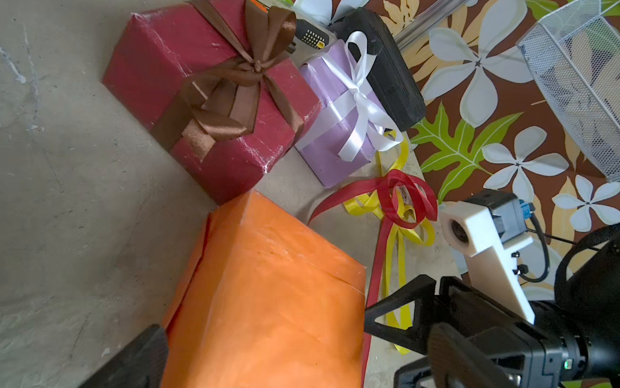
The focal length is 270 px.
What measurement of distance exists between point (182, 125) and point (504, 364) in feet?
0.857

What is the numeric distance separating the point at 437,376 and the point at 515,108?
0.682 meters

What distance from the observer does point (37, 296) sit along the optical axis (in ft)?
0.501

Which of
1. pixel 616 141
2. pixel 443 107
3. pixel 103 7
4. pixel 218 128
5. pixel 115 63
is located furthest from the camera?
pixel 443 107

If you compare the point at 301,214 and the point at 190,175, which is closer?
the point at 190,175

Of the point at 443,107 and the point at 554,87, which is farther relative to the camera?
the point at 443,107

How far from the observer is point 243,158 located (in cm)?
20.2

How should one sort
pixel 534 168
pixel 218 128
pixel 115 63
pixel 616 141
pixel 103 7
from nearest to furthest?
pixel 218 128 < pixel 115 63 < pixel 103 7 < pixel 616 141 < pixel 534 168

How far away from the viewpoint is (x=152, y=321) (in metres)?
0.189

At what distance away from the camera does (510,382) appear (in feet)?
0.232

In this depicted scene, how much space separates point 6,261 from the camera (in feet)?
0.486

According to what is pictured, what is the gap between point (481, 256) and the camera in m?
0.206

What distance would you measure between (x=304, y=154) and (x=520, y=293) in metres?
0.246

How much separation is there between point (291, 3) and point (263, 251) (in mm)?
511

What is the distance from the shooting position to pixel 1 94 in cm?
16.7

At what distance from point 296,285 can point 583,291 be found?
8.67 inches

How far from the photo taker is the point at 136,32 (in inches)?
6.77

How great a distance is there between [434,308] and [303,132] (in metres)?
0.198

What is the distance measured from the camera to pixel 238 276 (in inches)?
6.30

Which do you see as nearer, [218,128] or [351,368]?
[218,128]

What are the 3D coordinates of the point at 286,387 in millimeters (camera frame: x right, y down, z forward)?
(-14, 104, 158)

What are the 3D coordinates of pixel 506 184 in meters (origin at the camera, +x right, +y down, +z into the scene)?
(0.435, -0.021, 0.614)

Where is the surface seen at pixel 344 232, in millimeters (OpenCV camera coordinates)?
(46, 49, 375)
